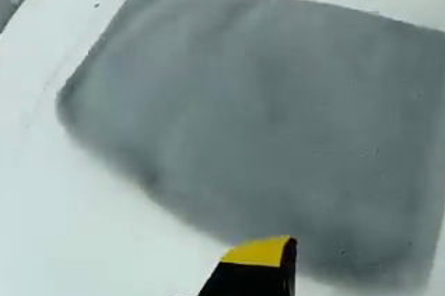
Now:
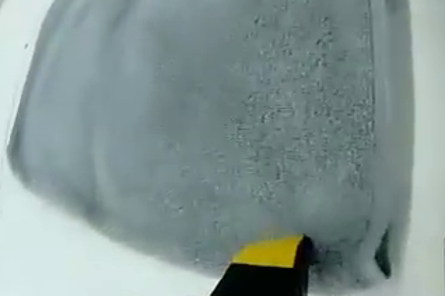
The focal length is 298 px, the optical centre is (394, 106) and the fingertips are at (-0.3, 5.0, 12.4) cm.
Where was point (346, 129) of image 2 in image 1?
[400, 161]
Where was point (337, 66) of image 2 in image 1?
[403, 112]
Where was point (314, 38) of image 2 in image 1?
[389, 88]
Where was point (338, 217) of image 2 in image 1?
[382, 229]
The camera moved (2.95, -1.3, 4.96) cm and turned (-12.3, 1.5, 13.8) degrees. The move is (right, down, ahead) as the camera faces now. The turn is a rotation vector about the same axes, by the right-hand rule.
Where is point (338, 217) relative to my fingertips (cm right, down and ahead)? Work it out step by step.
Same point in image 1: (382, 229)
Lens distortion: too large to triangulate
Depth ≈ 11.7 cm
Right of the camera ≈ -2.3 cm
Down from the camera ≈ 4.7 cm
Offset = (right, down, depth) - fingertips = (-2.3, 4.7, 11.7) - (-0.3, 5.0, 12.4) = (-2.0, -0.3, -0.7) cm
Would closing now pinch that exact spot? maybe
